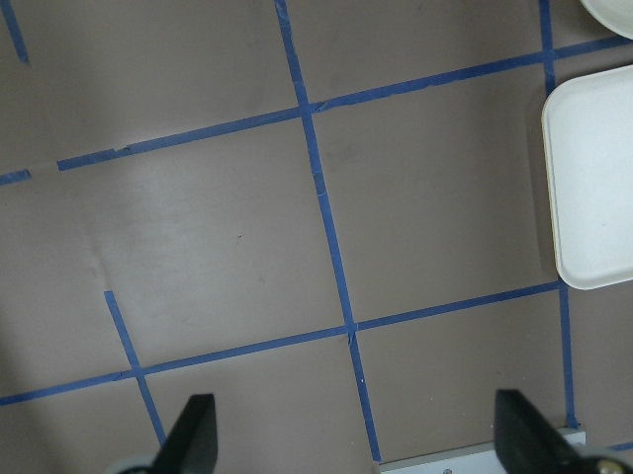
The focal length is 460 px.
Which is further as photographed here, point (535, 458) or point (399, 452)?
point (399, 452)

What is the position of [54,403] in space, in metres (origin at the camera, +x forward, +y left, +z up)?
(0.531, 0.305, -0.193)

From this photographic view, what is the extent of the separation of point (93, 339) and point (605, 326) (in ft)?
1.89

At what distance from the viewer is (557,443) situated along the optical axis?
0.11 metres

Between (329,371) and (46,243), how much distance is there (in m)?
0.33

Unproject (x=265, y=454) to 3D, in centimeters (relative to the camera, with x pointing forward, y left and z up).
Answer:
(55.9, 6.4, -26.5)

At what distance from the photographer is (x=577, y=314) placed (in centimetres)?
51.5

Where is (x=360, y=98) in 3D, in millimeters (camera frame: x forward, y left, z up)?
(443, -40, 134)

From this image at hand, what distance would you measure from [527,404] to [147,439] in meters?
0.53

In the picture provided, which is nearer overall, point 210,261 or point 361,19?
point 361,19

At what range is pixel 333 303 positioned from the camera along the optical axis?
0.50 metres

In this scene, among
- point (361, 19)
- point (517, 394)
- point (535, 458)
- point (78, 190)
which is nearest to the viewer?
point (535, 458)

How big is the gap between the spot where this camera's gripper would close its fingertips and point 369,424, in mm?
426

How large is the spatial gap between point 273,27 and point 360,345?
0.34m

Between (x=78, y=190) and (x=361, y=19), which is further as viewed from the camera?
(x=78, y=190)

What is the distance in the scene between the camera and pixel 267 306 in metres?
0.50

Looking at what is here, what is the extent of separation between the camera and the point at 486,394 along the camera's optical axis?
542mm

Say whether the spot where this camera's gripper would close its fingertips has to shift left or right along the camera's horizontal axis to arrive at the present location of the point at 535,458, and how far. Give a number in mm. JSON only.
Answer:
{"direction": "right", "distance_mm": 44}

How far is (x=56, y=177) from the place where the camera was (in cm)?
45.6

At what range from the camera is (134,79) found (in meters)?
0.43

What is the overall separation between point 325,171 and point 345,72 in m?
0.10

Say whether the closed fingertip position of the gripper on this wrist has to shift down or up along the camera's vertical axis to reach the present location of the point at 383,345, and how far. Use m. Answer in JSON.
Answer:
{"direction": "down", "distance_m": 0.065}

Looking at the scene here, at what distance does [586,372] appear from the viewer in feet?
1.76

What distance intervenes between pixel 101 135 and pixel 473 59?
0.36 metres

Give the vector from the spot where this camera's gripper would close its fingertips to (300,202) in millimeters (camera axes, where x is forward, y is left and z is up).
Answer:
(311, 31, 93)

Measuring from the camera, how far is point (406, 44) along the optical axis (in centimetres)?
43.1

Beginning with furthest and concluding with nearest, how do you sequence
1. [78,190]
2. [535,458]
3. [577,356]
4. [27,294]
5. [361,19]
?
[577,356]
[27,294]
[78,190]
[361,19]
[535,458]
